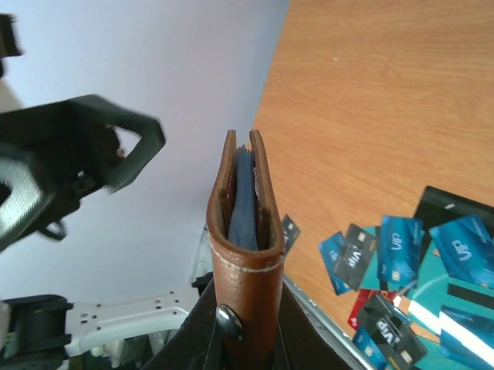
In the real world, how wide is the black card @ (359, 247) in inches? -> 1.9 in
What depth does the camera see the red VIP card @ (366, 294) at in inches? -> 16.5 in
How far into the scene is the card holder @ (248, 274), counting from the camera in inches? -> 1.8 in
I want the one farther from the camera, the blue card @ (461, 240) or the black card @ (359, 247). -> the black card
